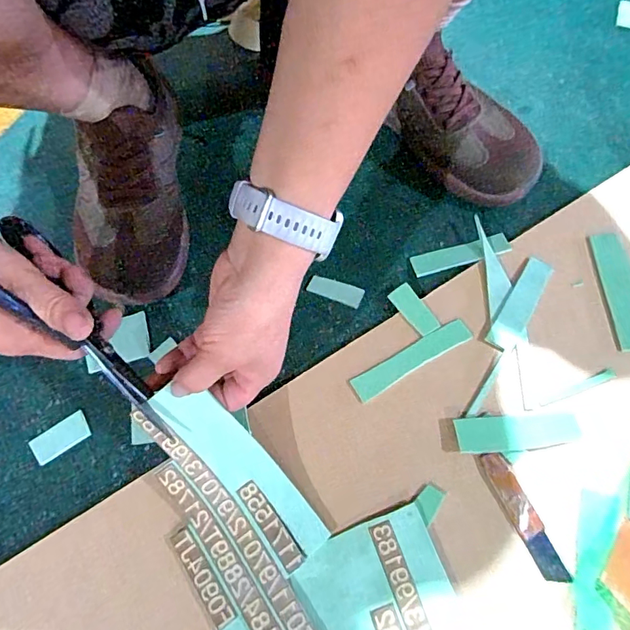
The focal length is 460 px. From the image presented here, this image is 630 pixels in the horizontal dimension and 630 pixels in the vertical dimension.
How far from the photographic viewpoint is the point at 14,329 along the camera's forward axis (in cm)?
26.8

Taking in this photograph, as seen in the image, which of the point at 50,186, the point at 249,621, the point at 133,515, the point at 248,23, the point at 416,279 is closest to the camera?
the point at 249,621

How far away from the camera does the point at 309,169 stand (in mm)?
243

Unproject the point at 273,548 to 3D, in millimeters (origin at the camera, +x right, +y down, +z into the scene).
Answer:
(-29, 163, 318)

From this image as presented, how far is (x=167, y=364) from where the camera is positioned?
32.2 centimetres

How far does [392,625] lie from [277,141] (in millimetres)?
314

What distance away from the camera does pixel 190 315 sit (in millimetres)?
408

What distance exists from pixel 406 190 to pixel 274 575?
13.01 inches

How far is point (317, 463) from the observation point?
0.348 meters

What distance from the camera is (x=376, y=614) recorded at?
11.98 inches

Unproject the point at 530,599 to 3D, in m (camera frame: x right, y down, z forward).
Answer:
(0.146, 0.192, 0.308)

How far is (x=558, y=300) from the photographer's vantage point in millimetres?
389

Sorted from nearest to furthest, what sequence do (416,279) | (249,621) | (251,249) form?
(251,249) → (249,621) → (416,279)

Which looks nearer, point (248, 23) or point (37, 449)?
point (37, 449)

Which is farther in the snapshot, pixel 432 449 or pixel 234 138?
pixel 234 138

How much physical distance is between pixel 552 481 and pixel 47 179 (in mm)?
542

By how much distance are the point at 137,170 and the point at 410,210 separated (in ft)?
0.812

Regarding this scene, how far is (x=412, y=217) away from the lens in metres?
0.421

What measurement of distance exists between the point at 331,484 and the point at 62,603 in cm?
20.4

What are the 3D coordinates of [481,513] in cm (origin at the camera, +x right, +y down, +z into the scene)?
(12.0, 14.3, 32.8)

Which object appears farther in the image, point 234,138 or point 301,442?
point 234,138

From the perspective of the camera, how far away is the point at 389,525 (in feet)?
1.057

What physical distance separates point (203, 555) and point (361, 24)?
1.112ft
